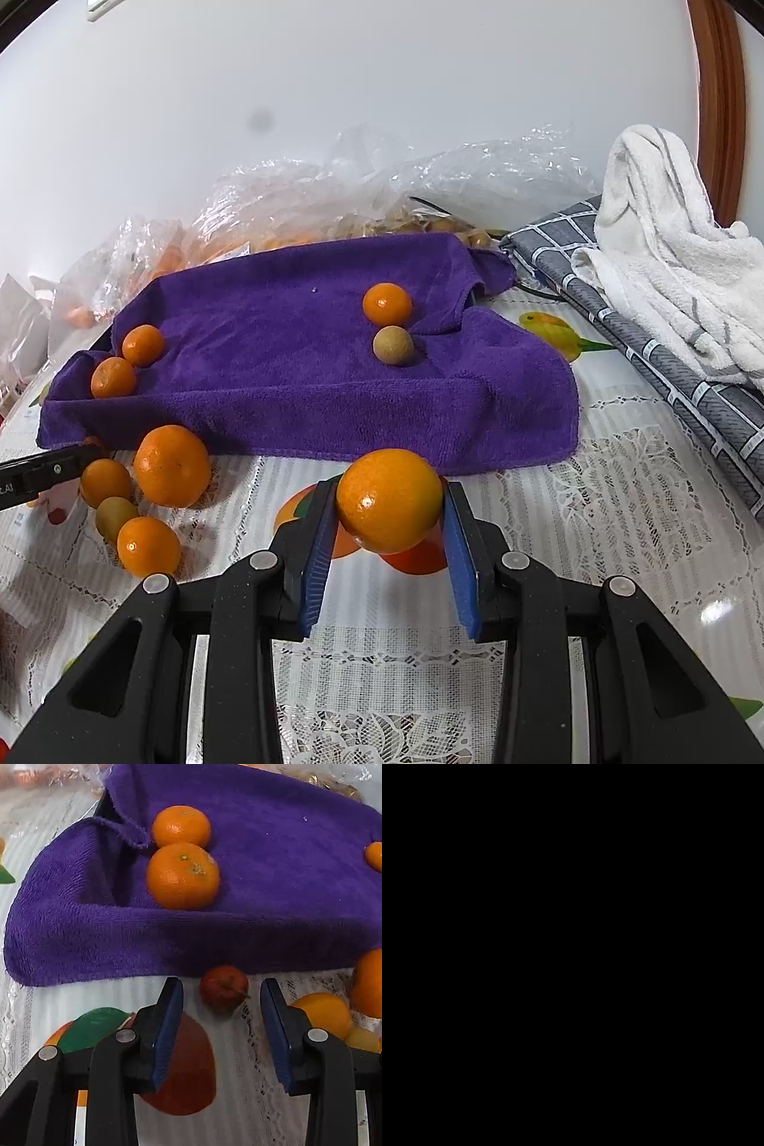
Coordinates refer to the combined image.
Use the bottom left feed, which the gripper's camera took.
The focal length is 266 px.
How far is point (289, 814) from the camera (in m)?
0.272
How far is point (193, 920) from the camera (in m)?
0.111
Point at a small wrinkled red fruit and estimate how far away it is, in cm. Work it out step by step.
Location: (223, 988)
Opposite edges: (206, 1006), (240, 971)
Size in pixels = √((240 - 206)² + (1006 - 971)²) = 49 px
Physical size ≈ 2.3 cm
Distance = focal length · physical size / size in pixels = 266 · 2.3 / 49 = 12.5 cm
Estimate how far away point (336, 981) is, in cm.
15.5
